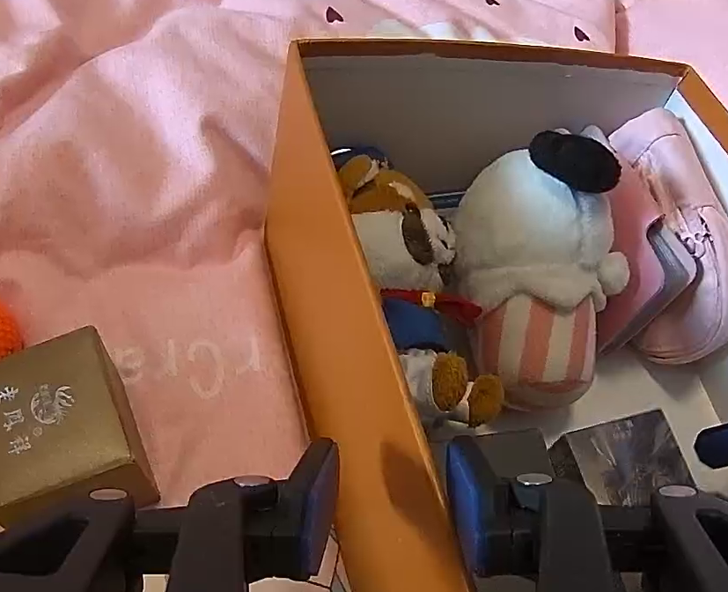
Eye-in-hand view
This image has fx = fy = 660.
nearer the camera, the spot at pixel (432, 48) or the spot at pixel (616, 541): the spot at pixel (616, 541)
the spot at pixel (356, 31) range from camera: 34.2 centimeters
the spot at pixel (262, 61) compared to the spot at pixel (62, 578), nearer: the spot at pixel (62, 578)
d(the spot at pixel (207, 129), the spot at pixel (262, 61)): 5.5 centimeters
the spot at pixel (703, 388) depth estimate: 30.8 centimeters
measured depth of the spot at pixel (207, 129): 28.9 centimeters
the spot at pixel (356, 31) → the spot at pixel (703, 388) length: 26.7 centimeters
